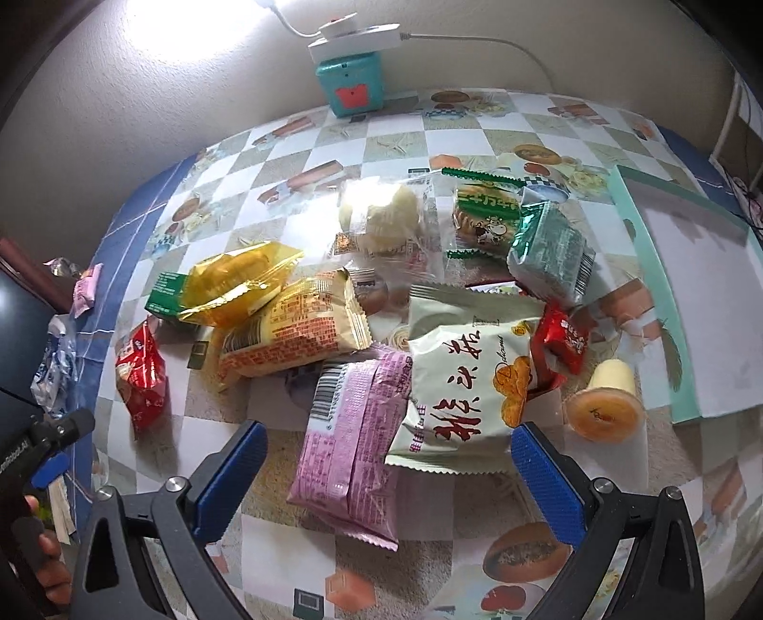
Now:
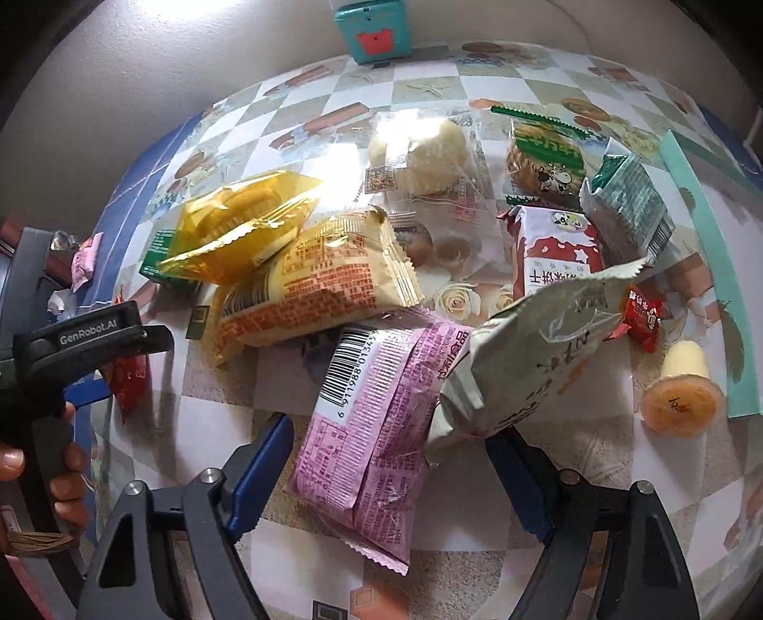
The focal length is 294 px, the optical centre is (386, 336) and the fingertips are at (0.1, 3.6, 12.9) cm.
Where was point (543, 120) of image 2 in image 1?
[486, 177]
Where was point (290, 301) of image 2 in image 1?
[276, 344]
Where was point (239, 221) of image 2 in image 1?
[237, 281]
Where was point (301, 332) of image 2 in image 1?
[285, 367]
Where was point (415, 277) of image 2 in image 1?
[367, 327]
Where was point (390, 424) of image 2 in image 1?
[365, 428]
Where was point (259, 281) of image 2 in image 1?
[253, 327]
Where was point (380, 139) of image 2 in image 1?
[347, 204]
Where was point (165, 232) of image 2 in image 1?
[168, 274]
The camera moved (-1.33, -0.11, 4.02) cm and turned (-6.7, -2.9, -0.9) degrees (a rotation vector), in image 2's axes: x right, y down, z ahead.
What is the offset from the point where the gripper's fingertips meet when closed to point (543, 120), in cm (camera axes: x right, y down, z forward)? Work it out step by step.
Same point in image 1: (486, 177)
Lens distortion: too large to triangulate
Depth by eye ≈ 12.7 cm
Right of the camera ≈ 9.9 cm
Down from the camera ≈ -13.6 cm
Offset = (right, down, depth) - fingertips = (9.9, -13.6, 12.7) - (0.1, 3.6, 12.9) = (9.8, -17.2, -0.2) cm
Between the fingers? no
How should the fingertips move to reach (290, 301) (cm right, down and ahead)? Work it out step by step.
Same point in image 1: (276, 344)
Lens distortion: small
Without the rotation = (276, 344) rotated by (6.7, 2.9, 0.9) degrees = (292, 308)
Disparity in y = 308 - 301 = 7 px, too small to triangulate
Depth by eye ≈ 11.4 cm
Right of the camera ≈ -3.9 cm
Down from the camera ≈ -1.4 cm
Offset = (right, down, depth) - fingertips = (-3.9, -1.4, 11.4) - (0.1, 3.6, 12.9) = (-4.0, -5.0, -1.5) cm
Between the fingers? no
